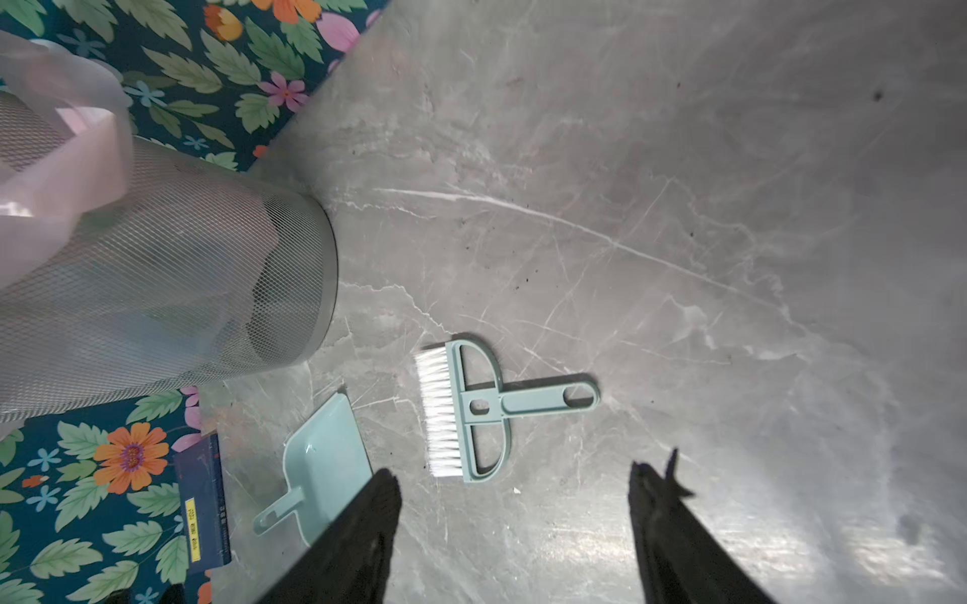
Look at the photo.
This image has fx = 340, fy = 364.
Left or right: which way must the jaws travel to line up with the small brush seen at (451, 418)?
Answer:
Left!
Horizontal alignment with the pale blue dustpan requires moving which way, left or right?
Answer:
I'm going with left.
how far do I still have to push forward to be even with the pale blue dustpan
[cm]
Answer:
Approx. 20.1cm.
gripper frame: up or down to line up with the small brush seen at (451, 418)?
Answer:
Shift down.
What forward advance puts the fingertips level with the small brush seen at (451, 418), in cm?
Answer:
It's 15.5cm.
